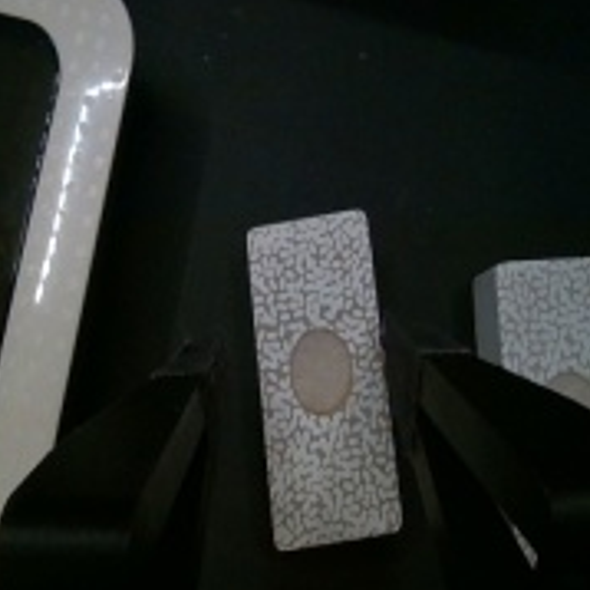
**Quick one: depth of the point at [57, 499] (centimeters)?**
The point at [57, 499] sits about 7.4 centimeters away.

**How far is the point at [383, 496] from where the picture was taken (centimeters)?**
15.1 centimeters or so.

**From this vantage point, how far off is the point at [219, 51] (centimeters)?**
Approximately 18.4 centimeters.

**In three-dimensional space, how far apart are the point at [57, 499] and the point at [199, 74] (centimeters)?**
Somewhere around 13.6 centimeters.

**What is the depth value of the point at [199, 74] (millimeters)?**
184 millimeters.

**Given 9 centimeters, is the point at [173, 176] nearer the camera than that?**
nope

